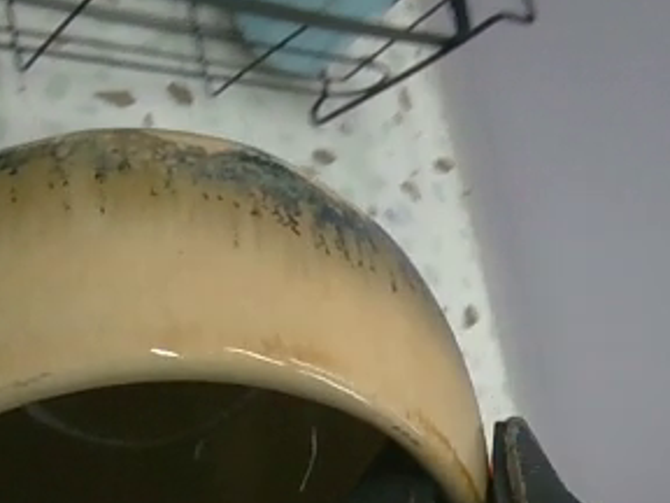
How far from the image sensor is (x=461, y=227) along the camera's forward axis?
2.456 feet

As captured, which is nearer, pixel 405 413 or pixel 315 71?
pixel 405 413

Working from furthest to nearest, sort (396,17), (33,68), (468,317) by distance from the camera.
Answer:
(396,17) > (468,317) > (33,68)

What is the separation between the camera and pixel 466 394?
0.126 m

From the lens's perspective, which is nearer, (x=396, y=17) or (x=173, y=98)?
(x=173, y=98)

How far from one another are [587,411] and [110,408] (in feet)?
1.885

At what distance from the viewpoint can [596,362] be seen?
0.678 m

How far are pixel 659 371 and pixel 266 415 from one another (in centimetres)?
53.1

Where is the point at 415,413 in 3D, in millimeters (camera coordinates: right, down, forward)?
(10, 19, 109)

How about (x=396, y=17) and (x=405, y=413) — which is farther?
(x=396, y=17)

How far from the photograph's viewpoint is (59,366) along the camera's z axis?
0.312ft

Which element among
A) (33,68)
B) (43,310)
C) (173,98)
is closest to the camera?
(43,310)

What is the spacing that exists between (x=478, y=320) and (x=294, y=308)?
0.634 meters

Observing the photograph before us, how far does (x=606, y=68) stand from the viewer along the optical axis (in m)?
0.671

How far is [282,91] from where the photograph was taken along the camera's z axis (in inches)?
27.01

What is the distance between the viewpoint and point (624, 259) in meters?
0.658

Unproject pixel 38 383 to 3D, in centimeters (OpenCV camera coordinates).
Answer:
(-2.9, 1.3, 9.5)

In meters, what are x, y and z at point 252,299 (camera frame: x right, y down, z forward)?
(-0.009, 0.005, 0.104)

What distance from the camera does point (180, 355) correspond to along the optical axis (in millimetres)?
97

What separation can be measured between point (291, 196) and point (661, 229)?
22.24 inches

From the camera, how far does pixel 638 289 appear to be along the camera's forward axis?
0.648 meters

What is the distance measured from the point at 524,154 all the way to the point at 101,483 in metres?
0.611

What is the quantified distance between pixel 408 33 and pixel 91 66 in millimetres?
200
